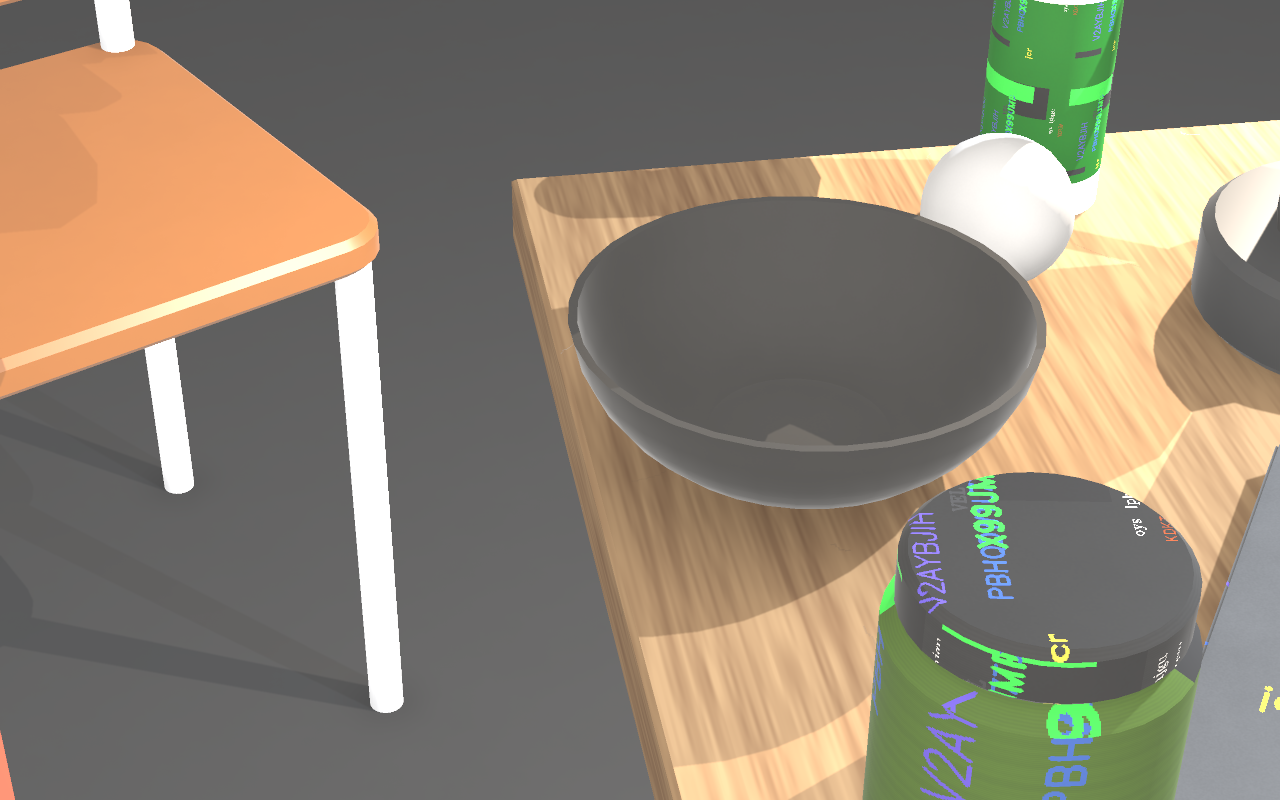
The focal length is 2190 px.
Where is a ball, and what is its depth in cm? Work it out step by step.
Position in the image: (1004, 199)
Edge pixels: (942, 157), (1070, 235)
Span in the image = sqrt((1070 - 942)^2 + (235 - 157)^2) = 150 px
Real span: about 5.4 cm
Depth = focal length * real span / span in the image = 2190 * 5.4 / 150 = 78.8 cm
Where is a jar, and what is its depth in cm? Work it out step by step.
Position in the image: (1034, 647)
Edge pixels: (877, 636), (1200, 636)
Span in the image = 1200 - 877 = 323 px
Real span: about 6.8 cm
Depth = focal length * real span / span in the image = 2190 * 6.8 / 323 = 46.1 cm
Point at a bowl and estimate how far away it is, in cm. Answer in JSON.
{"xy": [805, 347], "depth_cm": 77.0}
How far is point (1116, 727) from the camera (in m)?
0.450
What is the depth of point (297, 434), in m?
2.169
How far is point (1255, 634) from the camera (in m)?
0.637
